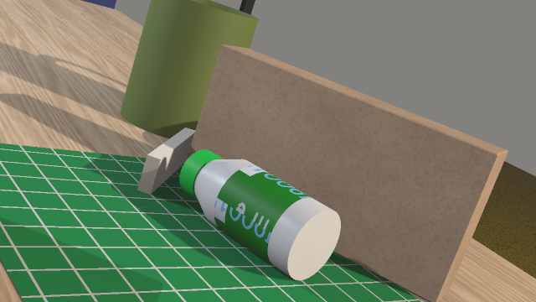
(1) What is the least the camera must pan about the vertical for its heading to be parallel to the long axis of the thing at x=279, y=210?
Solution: about 52°
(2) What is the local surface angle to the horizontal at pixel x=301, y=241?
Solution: about 90°
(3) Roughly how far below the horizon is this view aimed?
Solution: about 13°
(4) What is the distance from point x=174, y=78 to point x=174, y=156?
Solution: about 11.0 cm
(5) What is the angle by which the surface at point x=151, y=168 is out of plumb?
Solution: about 0°
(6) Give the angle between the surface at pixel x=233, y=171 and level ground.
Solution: about 37°
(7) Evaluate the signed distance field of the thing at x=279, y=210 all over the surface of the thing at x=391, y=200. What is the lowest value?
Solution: about 2.6 cm
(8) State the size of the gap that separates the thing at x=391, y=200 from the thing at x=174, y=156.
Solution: about 0.5 cm
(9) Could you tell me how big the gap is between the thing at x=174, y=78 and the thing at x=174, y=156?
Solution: about 4.6 cm
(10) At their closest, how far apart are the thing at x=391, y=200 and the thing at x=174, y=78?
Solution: about 6.2 cm
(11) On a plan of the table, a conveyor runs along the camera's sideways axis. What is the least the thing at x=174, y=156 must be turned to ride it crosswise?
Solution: about 3°
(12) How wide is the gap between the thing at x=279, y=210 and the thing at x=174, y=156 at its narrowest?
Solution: about 1.5 cm
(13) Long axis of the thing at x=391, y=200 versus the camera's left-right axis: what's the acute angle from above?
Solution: about 31°
